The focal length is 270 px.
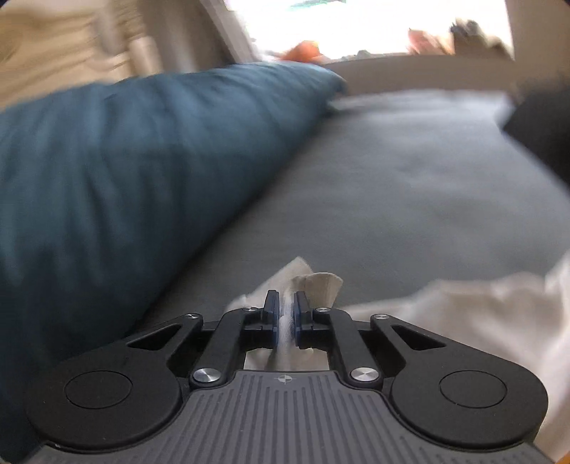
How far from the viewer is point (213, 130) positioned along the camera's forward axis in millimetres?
287

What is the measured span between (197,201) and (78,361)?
211 mm

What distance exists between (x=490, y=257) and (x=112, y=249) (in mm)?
313

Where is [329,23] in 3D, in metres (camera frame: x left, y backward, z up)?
(-0.325, -1.523, 1.576)

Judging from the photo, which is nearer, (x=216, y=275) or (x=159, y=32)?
(x=216, y=275)

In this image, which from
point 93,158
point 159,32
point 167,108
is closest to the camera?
point 93,158

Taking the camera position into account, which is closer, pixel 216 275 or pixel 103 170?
pixel 103 170

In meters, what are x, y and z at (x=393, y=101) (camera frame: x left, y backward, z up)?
(-0.292, -0.620, 0.360)

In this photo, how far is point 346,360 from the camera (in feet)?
0.221

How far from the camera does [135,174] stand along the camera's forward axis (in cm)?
20.7

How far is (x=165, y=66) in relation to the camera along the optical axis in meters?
1.004

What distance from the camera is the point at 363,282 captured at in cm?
20.5

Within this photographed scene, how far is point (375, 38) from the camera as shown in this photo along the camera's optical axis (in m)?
1.504

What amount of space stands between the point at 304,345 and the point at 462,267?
0.534 feet

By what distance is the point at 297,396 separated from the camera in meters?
0.055

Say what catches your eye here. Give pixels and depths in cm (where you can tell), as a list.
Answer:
- white T-shirt (313, 282)
- blue pillow (124, 171): 20.2 cm
- sheet (392, 200): 28.3 cm

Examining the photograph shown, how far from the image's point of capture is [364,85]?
119.9 cm

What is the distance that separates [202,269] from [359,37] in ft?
6.761
